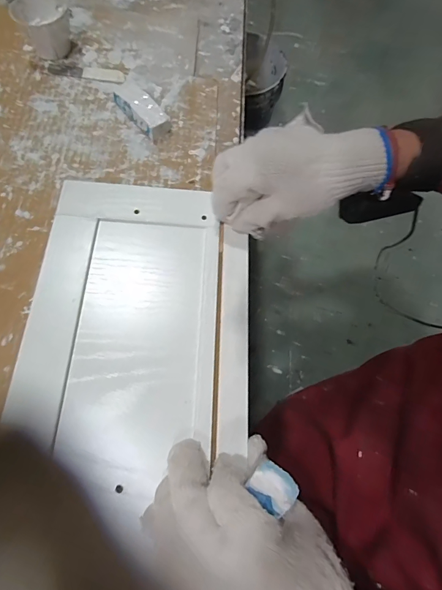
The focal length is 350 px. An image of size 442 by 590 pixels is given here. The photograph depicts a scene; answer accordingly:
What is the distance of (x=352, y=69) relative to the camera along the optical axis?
172.3 cm

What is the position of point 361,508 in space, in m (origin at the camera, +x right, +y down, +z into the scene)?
(0.115, 0.176, 0.315)

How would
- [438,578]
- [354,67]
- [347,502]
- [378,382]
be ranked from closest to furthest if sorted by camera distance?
[438,578] < [347,502] < [378,382] < [354,67]

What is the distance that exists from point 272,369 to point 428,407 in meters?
0.792

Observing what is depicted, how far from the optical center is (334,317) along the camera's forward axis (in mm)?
1171

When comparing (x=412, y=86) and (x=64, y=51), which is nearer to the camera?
(x=64, y=51)

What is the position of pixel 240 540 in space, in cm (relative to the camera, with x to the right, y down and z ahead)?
(1.0, 12.9, 19.6)

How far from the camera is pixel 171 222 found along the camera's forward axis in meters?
0.317

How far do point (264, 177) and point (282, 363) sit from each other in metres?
0.914

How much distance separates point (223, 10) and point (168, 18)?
0.080m

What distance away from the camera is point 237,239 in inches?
12.44

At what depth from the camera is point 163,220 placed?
31.6cm

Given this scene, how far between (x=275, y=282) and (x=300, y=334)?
0.609ft

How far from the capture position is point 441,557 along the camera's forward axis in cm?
26.8

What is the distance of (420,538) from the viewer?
0.281 metres

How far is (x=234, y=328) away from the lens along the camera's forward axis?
0.290 m

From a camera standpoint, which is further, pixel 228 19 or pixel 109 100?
pixel 228 19

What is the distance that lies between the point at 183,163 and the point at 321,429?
297mm

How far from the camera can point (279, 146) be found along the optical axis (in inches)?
10.24

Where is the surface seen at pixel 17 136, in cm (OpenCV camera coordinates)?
(-22.0, -17.2, 34.6)

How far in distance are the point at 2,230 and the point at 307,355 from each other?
97.2cm

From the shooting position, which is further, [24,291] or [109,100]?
[109,100]

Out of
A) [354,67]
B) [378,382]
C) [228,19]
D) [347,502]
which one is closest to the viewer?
[347,502]
